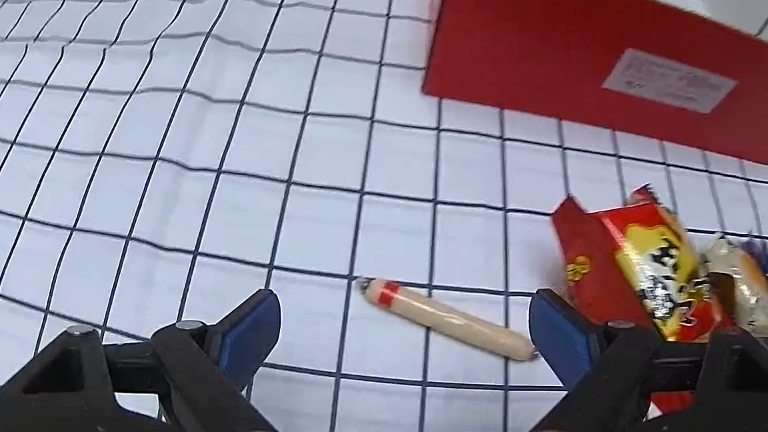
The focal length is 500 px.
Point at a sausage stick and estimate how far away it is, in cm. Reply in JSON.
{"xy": [448, 319], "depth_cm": 22.2}
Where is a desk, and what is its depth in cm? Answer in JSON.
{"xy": [158, 81], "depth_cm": 28.1}
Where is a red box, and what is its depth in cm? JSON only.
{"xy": [611, 68], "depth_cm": 25.7}
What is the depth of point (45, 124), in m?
0.256
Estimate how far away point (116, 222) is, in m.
0.230
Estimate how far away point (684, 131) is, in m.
0.298
